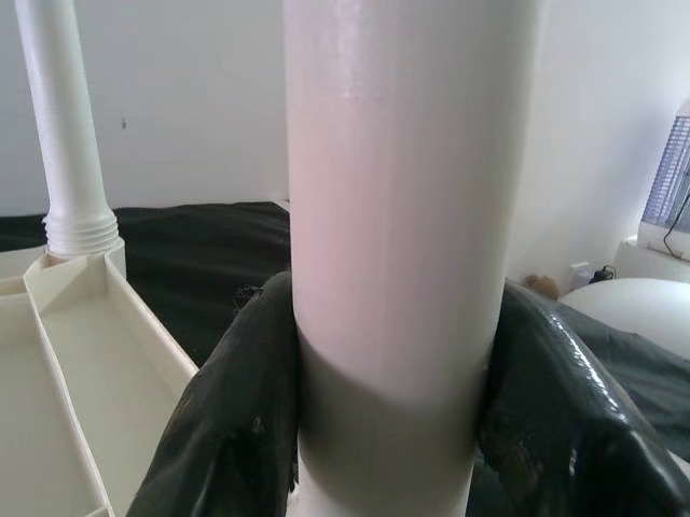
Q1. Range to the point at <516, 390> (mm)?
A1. 63 mm.

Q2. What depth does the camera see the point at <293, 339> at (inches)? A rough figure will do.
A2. 3 in.

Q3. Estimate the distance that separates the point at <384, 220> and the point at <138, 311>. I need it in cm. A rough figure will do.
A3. 24 cm.

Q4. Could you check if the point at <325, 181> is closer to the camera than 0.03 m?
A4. No.

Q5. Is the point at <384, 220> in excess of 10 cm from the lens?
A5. No.

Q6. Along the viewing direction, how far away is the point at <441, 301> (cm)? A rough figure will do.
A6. 6 cm.

